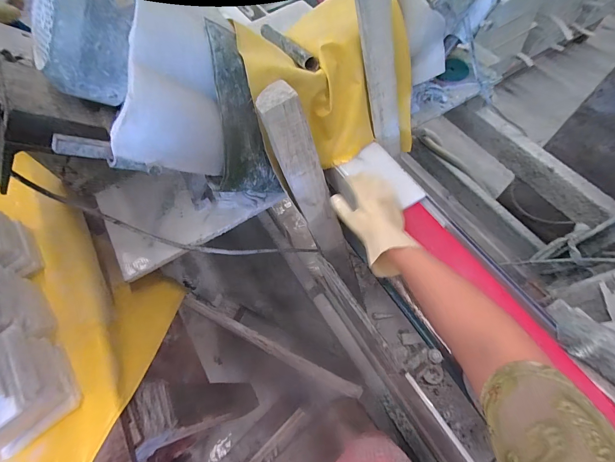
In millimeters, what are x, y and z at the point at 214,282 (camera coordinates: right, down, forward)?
(-405, 224, 1335)

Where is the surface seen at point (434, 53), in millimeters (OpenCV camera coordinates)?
(241, -337, 581)

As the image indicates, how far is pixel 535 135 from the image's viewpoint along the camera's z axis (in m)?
1.83

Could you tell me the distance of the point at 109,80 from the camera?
378mm

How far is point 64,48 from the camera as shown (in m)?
0.34

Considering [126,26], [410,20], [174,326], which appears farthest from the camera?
[174,326]

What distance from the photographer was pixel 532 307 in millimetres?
483

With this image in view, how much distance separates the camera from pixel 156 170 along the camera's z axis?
430 mm

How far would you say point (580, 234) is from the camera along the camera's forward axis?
809 millimetres

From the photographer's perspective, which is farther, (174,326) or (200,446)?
(200,446)

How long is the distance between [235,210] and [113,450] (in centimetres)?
43.5

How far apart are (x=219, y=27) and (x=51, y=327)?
0.53 m

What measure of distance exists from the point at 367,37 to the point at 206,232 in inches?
18.53

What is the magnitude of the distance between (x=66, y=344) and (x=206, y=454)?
81.1 centimetres

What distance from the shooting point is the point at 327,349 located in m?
1.22

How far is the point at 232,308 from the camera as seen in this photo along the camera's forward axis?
1202mm

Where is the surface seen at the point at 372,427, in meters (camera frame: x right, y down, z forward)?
(0.216, 0.650, 1.013)

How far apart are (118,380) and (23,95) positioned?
413 millimetres

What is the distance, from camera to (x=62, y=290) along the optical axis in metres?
0.54

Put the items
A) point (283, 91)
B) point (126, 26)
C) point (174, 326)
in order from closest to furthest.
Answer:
1. point (126, 26)
2. point (283, 91)
3. point (174, 326)

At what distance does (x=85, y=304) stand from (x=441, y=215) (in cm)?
65.2

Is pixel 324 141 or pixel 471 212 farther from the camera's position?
pixel 471 212

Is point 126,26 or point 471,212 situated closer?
point 126,26
